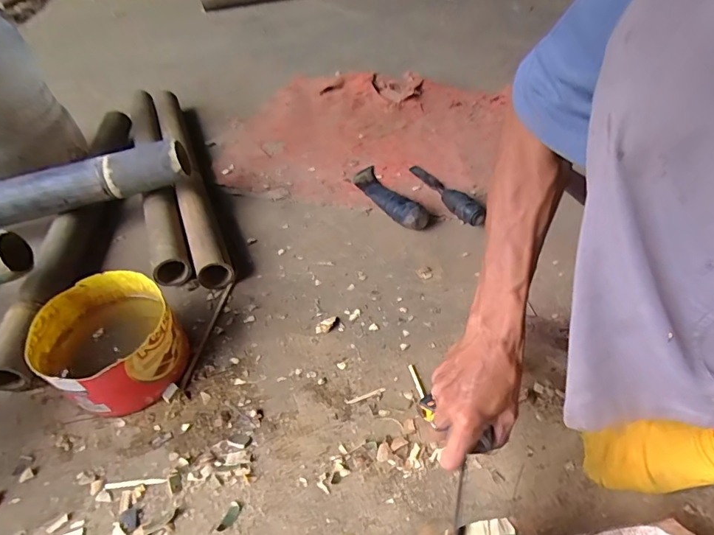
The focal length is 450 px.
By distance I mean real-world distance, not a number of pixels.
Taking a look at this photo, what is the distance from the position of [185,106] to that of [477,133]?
0.708 m

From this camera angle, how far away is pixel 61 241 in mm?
738

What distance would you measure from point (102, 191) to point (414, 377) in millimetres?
562

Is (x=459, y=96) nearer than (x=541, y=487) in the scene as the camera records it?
No

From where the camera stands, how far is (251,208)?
0.805m

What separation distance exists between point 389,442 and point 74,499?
339 millimetres

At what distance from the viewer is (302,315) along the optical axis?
0.639 metres

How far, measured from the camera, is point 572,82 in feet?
1.036

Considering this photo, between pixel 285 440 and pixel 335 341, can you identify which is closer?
pixel 285 440

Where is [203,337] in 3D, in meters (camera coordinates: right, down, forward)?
(-0.208, 0.095, 0.631)

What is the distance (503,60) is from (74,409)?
41.69 inches

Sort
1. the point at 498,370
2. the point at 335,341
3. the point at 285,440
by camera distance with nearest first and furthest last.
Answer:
the point at 498,370 → the point at 285,440 → the point at 335,341

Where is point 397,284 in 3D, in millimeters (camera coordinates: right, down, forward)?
(60, 25, 657)

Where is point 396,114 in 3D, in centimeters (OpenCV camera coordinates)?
(8.4, -32.0, 94.1)

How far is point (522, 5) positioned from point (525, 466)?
125.7 centimetres

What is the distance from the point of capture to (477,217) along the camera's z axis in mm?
687

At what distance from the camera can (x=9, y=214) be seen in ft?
2.437

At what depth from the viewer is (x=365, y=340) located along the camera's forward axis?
1.971 feet

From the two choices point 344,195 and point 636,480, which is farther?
point 344,195

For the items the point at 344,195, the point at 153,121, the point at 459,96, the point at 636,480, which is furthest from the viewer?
the point at 153,121

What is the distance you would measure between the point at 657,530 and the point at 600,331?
0.733 feet

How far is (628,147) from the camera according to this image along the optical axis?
193mm

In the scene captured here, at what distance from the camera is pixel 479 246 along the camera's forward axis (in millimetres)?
687
